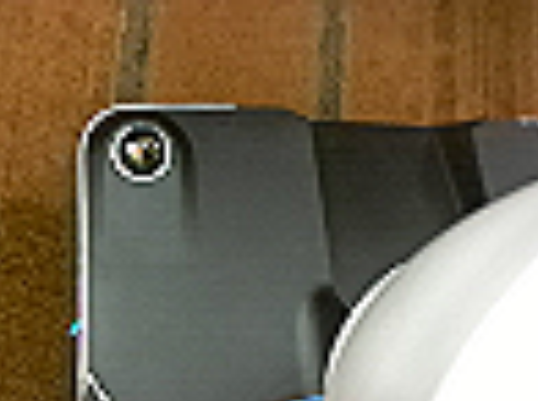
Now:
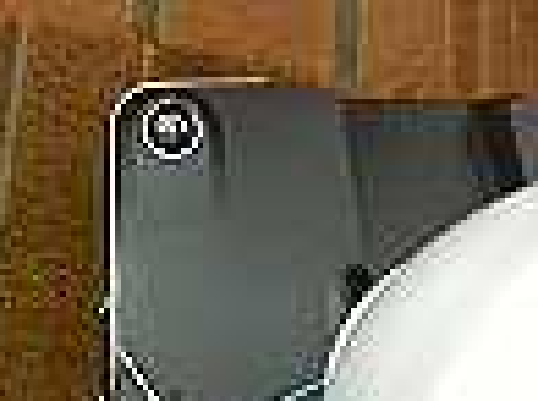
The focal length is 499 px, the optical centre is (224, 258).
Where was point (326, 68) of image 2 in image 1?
hidden
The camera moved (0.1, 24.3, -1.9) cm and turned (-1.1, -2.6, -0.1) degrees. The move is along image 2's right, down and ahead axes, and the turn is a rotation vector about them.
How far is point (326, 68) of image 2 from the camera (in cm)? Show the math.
Same point in image 1: hidden, so can't triangulate
Depth ≈ 80.1 cm
